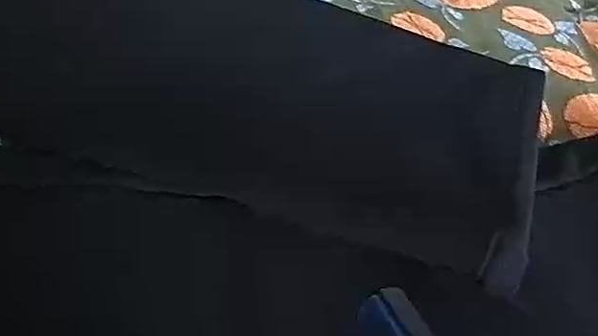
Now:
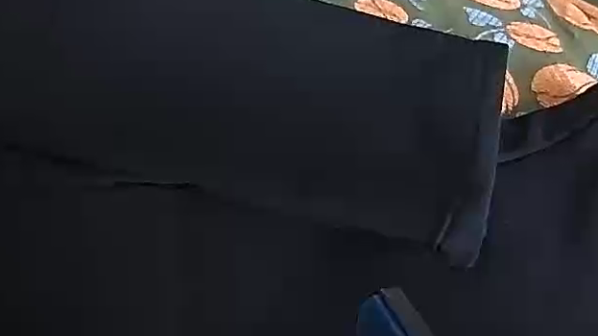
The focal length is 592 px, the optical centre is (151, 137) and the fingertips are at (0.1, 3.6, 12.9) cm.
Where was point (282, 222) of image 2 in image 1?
[321, 243]
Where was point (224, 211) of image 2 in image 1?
[260, 228]
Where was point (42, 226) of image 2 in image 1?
[67, 233]
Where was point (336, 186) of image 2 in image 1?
[376, 208]
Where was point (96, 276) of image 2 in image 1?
[125, 290]
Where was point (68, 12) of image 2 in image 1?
[95, 6]
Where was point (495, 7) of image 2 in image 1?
[530, 31]
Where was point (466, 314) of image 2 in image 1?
out of view
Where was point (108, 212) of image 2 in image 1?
[138, 223]
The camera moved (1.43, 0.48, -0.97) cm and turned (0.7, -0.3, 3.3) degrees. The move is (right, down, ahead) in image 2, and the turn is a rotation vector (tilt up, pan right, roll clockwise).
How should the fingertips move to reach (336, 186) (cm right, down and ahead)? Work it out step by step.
Match in image 1: (376, 208)
Lens distortion: too large to triangulate
Depth ≈ 20.1 cm
Right of the camera ≈ 6.5 cm
Down from the camera ≈ 1.7 cm
Offset = (right, down, depth) - fingertips = (6.5, 1.7, 20.1) - (0.1, 3.6, 12.9) = (6.4, -1.9, 7.2) cm
Would closing now pinch that exact spot? no
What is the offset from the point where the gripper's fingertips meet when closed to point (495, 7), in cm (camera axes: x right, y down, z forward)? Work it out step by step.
Match in image 1: (530, 31)
Lens distortion: too large to triangulate
Depth ≈ 27.9 cm
Right of the camera ≈ 18.9 cm
Down from the camera ≈ -7.2 cm
Offset = (right, down, depth) - fingertips = (18.9, -7.2, 27.9) - (0.1, 3.6, 12.9) = (18.8, -10.8, 15.0) cm
Would closing now pinch that exact spot? no
